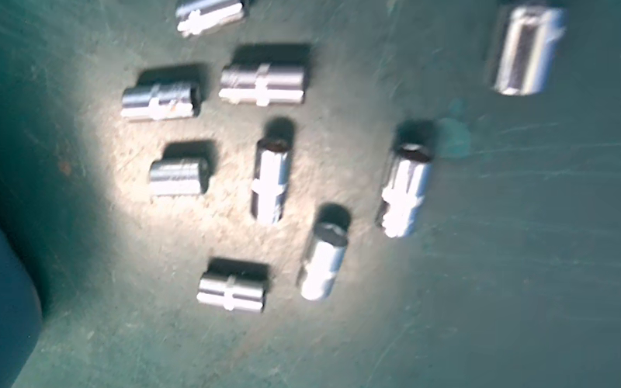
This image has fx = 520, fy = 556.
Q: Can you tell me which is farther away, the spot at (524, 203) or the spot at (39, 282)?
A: That would be the spot at (39, 282).
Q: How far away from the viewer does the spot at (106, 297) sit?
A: 8.6 inches or so.
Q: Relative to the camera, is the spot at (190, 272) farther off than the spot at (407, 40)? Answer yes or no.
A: yes
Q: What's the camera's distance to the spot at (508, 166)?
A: 6.9 inches or so.
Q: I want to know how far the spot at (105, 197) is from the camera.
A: The spot at (105, 197) sits about 7.7 inches away.
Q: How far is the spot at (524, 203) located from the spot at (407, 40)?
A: It comes to 2.4 inches.
